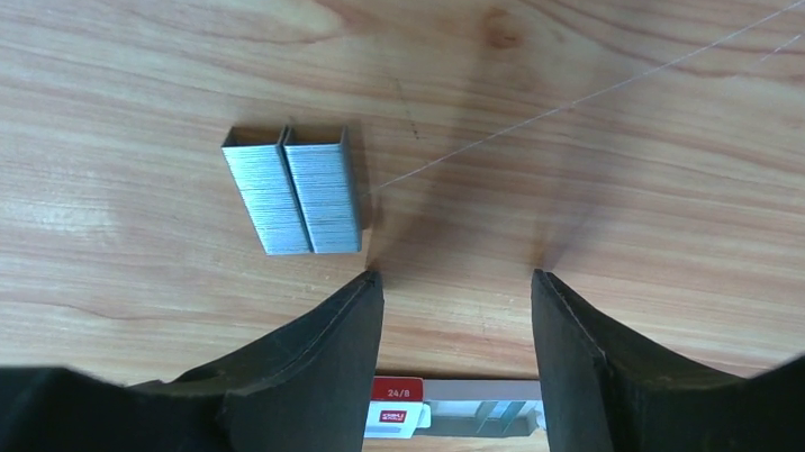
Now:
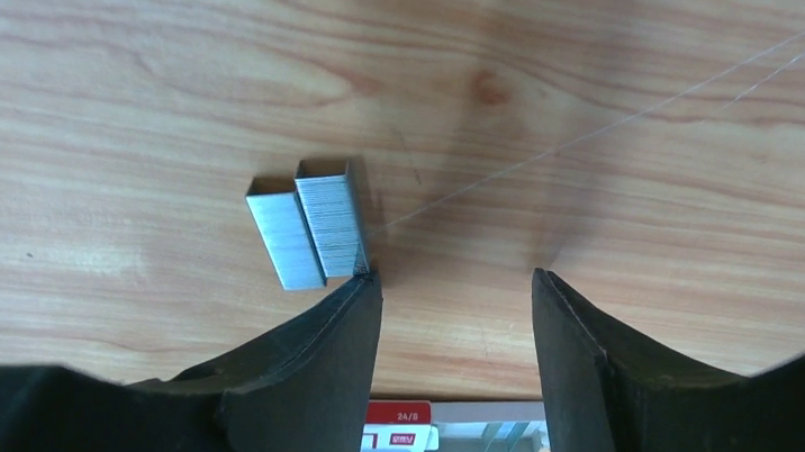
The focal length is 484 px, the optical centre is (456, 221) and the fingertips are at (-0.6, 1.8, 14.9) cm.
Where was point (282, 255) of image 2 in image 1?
[264, 216]
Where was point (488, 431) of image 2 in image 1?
[482, 409]
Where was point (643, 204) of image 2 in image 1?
[661, 170]
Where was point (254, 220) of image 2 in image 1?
[232, 175]
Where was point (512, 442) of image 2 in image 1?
[506, 421]
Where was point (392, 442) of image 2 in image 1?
[382, 419]
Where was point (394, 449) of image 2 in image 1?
[383, 426]
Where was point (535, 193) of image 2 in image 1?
[545, 155]
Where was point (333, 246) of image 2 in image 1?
[324, 221]
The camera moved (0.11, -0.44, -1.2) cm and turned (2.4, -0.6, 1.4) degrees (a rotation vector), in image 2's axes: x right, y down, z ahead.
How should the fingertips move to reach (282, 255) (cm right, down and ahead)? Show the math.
In image 1: (264, 216)
Lens distortion: small
Corrected for the turn = (264, 216) rotated by (-2.4, 0.6, -1.4) degrees = (270, 241)
Shift in y = 241 − 255 = -14 px
Pixels from centre = 241 − 221 = 20 px
Depth = (focal length × move down − pixels from centre × move ahead) / shift = (484 × (-0.44) − 20 × (-1.2)) / (-14) = (-212.96 − (-24)) / (-14) = -188.96 / (-14) = 13.5 cm
Right of the camera = (x − centre x) × depth / focal length = (282 − 456) × 13.5 / 484 = -4.9 cm
Down from the camera = (y − centre y) × depth / focal length = (255 − 221) × 13.5 / 484 = 0.9 cm
Offset = (right, down, depth) − fingertips = (-4.9, 0.9, 13.5) − (-0.6, 1.8, 14.9) = (-4.3, -0.9, -1.4) cm
Between the fingers? maybe
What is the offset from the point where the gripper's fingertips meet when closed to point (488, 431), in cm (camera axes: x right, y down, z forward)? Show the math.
In image 1: (482, 409)
Lens distortion: small
Corrected for the turn = (482, 409) rotated by (-2.4, 0.6, -1.4) degrees = (493, 432)
Shift in x = 493 − 488 = 5 px, too small to triangulate
Depth ≈ 20.8 cm
Right of the camera = (x − centre x) × depth / focal length = (488 − 456) × 20.8 / 484 = 1.4 cm
Down from the camera = (y − centre y) × depth / focal length = (431 − 221) × 20.8 / 484 = 9.0 cm
Offset = (right, down, depth) − fingertips = (1.4, 9.0, 20.8) − (-0.6, 1.8, 14.9) = (2.0, 7.2, 5.9) cm
Between the fingers? no
